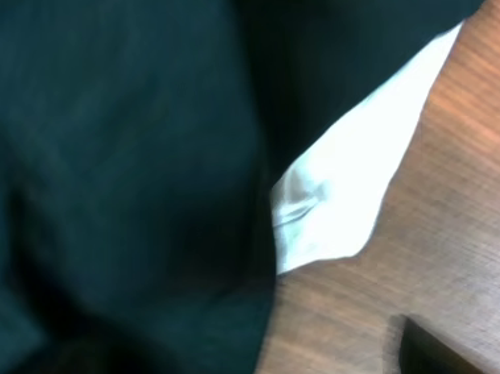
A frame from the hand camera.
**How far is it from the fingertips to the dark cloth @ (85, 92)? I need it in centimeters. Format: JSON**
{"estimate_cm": 7.1}

